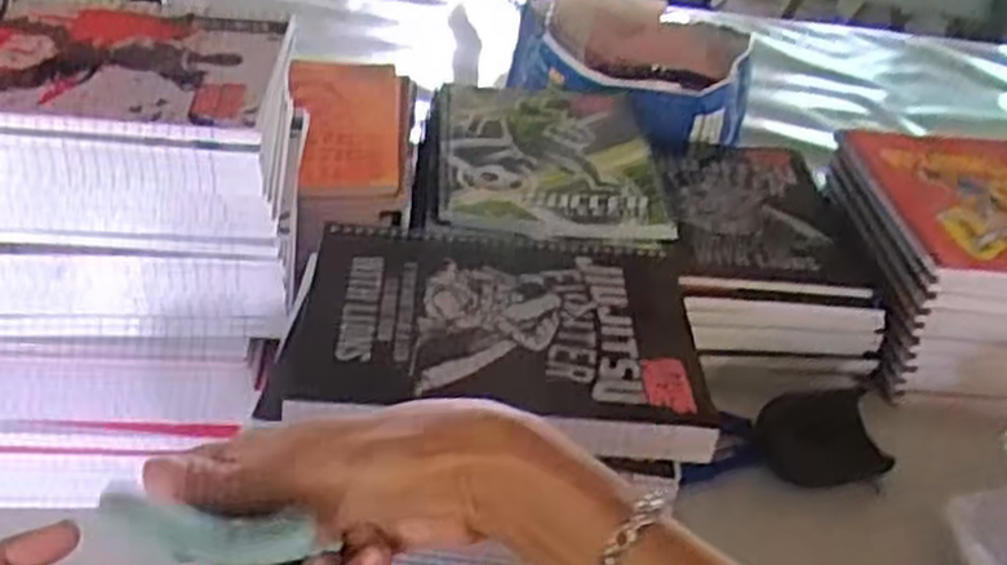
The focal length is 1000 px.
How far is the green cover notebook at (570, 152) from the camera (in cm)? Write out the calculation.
Opposite edges: (437, 163), (658, 176)
Physical size ≈ 16.0 cm
Apparent size = √((658 − 437)² + (176 − 163)²) = 221 px
Distance from the camera = focal length × physical size / apparent size = 1000 × 16.0 / 221 = 72.4 cm
